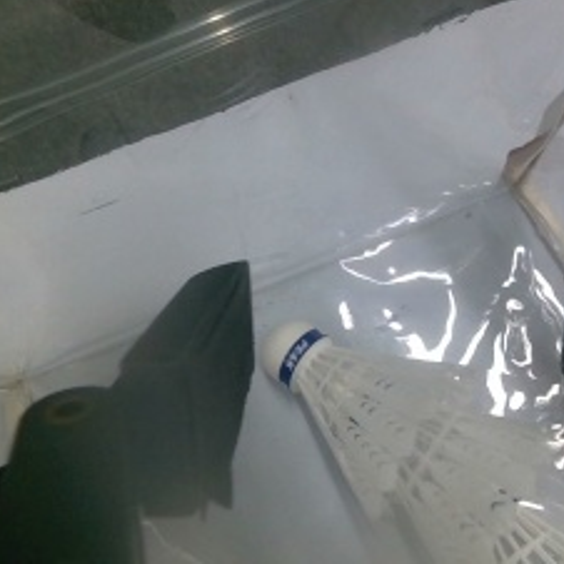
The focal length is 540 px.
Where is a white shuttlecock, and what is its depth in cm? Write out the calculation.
Position in the image: (440, 462)
Endpoints: (386, 514), (470, 391)
Apparent span = √((470 - 386)² + (514 - 391)²) = 149 px
True span ≈ 5.9 cm
Distance from the camera = focal length · true span / apparent span = 540 · 5.9 / 149 = 21.4 cm
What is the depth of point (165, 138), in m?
0.265
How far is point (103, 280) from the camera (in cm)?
24.0
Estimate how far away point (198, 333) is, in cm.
7.6
